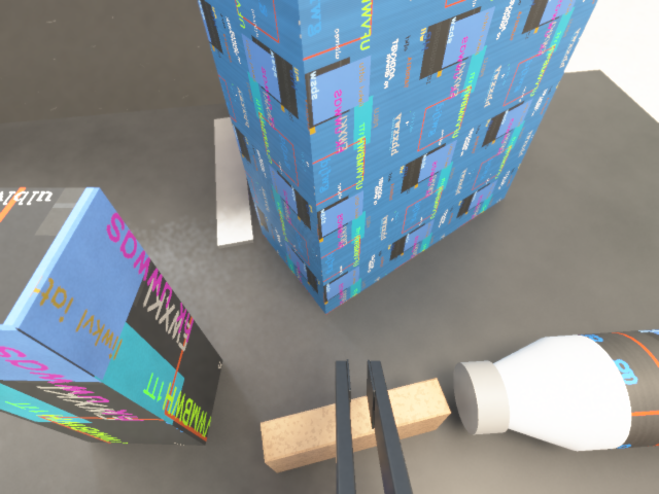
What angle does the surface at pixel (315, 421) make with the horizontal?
0°
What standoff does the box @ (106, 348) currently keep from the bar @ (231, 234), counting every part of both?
7.8 centimetres
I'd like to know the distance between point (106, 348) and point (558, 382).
16.5 centimetres
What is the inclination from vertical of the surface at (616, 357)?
76°
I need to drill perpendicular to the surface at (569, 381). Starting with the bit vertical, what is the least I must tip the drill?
22°
